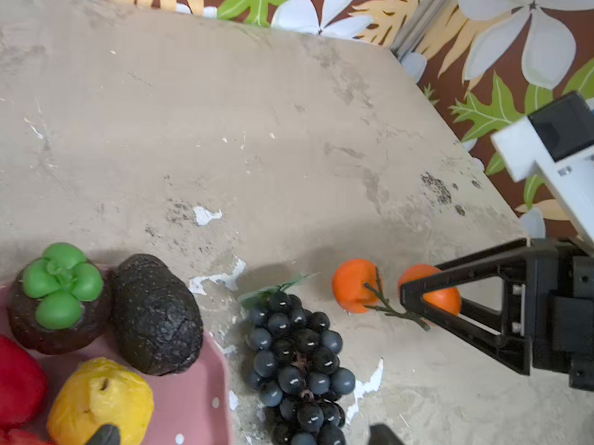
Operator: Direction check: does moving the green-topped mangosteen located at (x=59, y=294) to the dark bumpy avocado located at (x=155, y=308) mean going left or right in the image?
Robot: right
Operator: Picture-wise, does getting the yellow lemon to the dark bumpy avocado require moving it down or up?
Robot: up
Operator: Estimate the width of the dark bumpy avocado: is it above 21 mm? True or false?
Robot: True.
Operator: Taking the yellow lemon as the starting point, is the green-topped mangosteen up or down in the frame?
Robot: up
